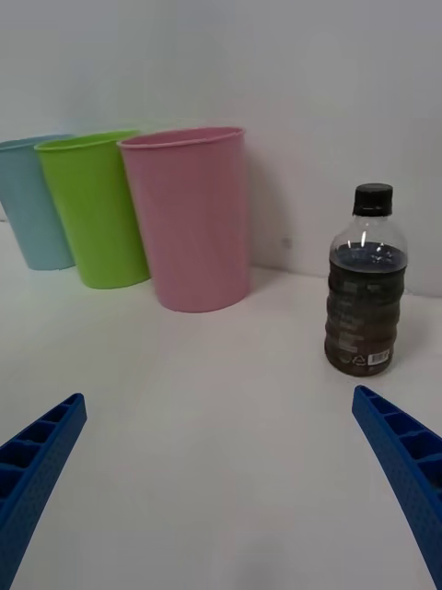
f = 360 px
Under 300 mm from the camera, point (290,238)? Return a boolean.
False
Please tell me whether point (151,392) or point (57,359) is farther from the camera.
point (57,359)
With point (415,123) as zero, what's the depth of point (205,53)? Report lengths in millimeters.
87
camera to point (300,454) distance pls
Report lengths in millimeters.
295
